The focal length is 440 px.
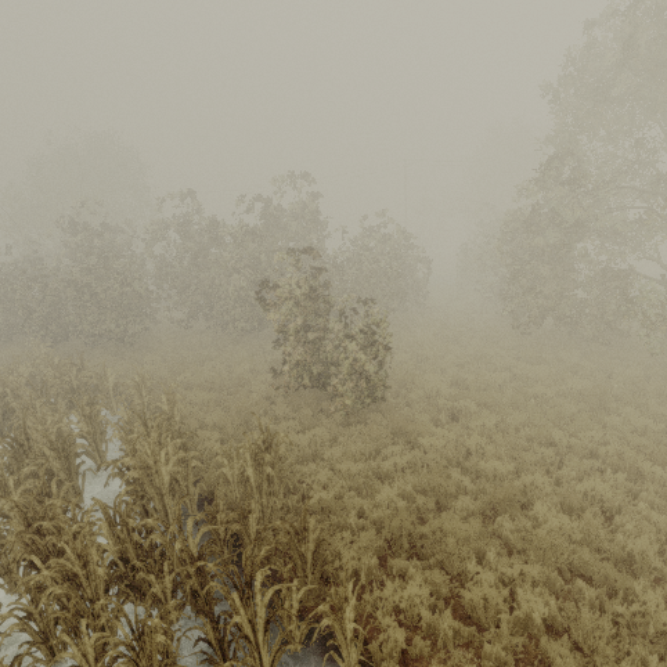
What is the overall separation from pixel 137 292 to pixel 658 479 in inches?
788

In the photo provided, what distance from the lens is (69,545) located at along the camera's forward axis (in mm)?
6244

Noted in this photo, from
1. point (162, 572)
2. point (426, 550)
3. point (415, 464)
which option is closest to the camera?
point (162, 572)

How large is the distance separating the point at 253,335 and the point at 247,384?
640 cm

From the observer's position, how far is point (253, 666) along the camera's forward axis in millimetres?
5074

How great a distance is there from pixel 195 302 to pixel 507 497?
60.0ft

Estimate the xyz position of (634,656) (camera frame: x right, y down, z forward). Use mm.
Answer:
(3370, 3610, 4805)

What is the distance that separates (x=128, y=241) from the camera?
24.0 meters

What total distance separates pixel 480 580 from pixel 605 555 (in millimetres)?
1821

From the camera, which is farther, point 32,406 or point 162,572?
point 32,406

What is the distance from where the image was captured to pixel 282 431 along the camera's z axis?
11.0 meters

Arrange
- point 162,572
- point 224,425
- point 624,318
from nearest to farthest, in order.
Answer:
point 162,572 < point 224,425 < point 624,318

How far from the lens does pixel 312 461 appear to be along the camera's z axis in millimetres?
10088

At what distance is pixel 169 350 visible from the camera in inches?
753

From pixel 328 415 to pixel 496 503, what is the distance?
17.0 ft

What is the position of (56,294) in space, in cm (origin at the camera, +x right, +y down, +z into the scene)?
(-1276, -183, 2113)

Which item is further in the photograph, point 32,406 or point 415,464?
point 32,406

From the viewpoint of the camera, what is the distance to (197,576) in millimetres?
6030

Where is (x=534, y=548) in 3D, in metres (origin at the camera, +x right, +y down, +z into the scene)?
(2.87, 3.05, 6.17)

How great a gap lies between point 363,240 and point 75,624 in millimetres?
19260

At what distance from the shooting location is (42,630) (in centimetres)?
567

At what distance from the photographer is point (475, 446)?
9378 mm

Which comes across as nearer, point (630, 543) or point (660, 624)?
point (660, 624)
